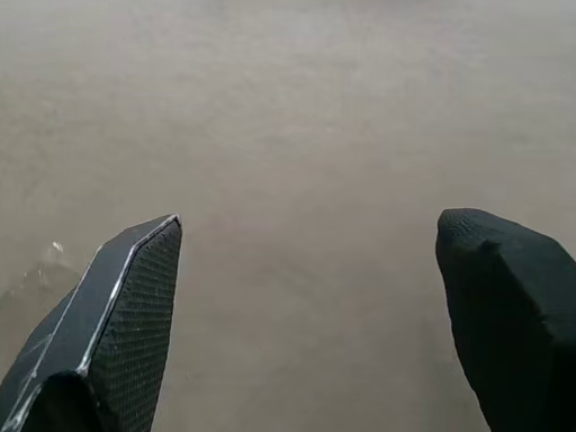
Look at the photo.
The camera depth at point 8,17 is 20 cm.
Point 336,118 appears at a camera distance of 15 cm.
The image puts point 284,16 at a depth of 19 cm.
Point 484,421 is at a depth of 8 cm.
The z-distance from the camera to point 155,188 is 14 cm.
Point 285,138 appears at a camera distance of 15 cm.
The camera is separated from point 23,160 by 15 cm.
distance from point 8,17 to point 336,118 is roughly 17 cm
